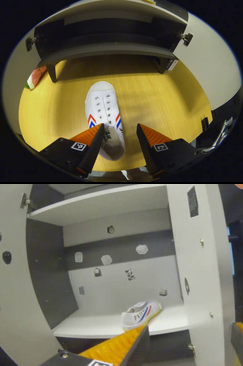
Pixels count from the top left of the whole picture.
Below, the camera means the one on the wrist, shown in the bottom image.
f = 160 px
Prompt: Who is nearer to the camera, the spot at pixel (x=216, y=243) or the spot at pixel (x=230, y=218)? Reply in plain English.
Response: The spot at pixel (x=216, y=243) is closest.

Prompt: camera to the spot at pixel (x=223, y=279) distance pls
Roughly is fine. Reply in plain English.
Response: The spot at pixel (x=223, y=279) sits about 12 cm away.

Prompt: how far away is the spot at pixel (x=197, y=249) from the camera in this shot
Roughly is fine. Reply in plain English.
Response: It's roughly 17 cm from the lens.

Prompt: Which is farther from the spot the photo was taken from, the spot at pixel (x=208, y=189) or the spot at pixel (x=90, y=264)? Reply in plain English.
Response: The spot at pixel (x=90, y=264) sits farther back.

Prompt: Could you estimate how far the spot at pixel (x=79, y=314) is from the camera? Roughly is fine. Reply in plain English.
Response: 69 cm or so.

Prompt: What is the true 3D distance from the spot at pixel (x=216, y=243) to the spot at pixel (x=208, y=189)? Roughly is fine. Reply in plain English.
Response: Roughly 6 cm in a straight line.

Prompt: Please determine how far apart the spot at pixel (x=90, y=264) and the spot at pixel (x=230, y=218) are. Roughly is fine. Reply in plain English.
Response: About 75 cm.

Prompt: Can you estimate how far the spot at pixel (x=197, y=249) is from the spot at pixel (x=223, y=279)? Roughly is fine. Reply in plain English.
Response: ~7 cm

